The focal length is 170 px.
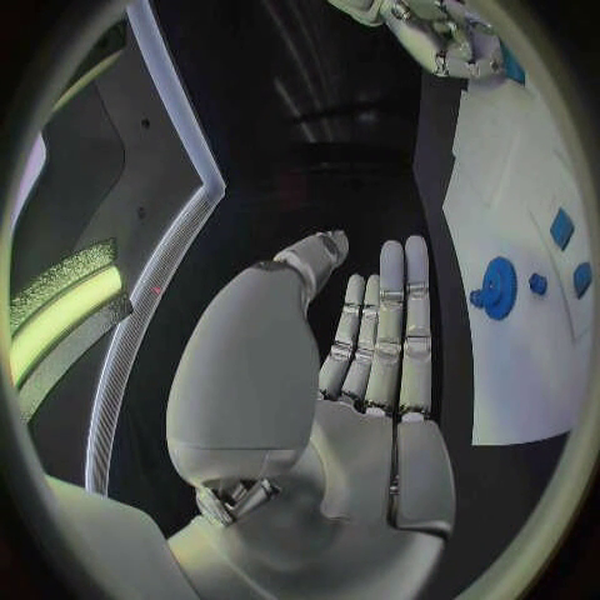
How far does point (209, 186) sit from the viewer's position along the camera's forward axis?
138.4 cm

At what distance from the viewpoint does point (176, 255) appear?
46.62 inches

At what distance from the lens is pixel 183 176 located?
1.182 m

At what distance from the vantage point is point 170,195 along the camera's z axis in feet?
3.673

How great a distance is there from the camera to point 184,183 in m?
1.205

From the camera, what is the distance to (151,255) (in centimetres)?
105.2

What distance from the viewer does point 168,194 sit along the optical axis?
1.096m
